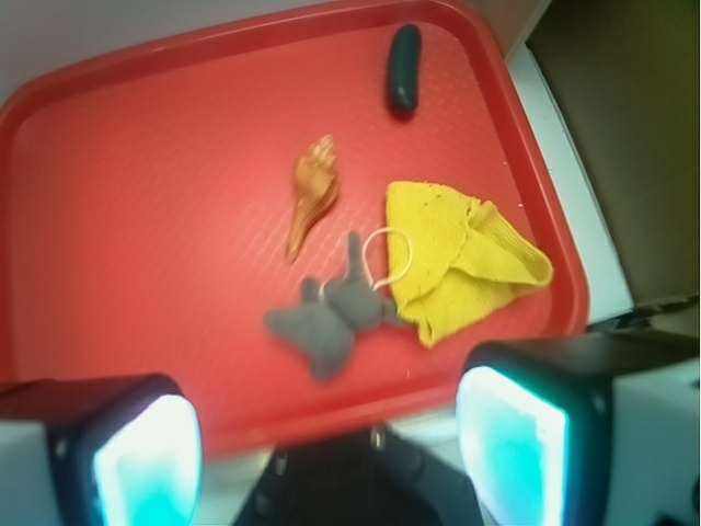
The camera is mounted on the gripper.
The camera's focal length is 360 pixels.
Q: Which lies at a shorter distance from the camera: the point at (493, 19) or the point at (436, 260)? Use a full sentence.
A: In the comparison between the point at (493, 19) and the point at (436, 260), the closer to the camera is the point at (436, 260).
Q: camera to the point at (312, 48) distance pls
Use a full sentence.
A: The point at (312, 48) appears at a camera distance of 28.7 cm.
Q: So how far is the point at (168, 182) from the point at (623, 152)? Use a full sentence.
A: Measured point to point, the point at (168, 182) and the point at (623, 152) are 32.5 cm apart.
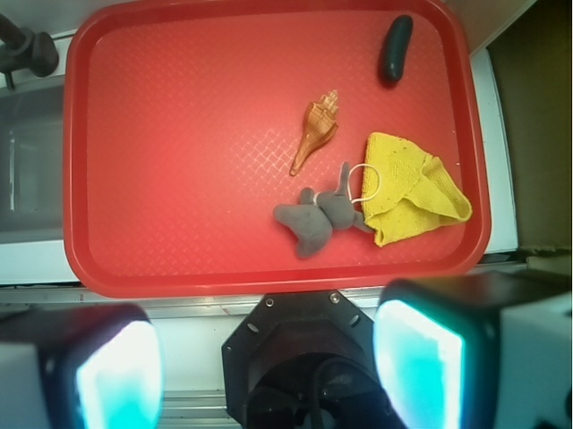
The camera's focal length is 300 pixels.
Q: camera to the point at (465, 23) distance pls
Use a full sentence.
A: The point at (465, 23) appears at a camera distance of 27.7 cm.
Q: So how far is the point at (109, 262) from the point at (329, 252)? Use a full sentence.
A: Measured point to point, the point at (109, 262) and the point at (329, 252) are 22.3 cm apart.
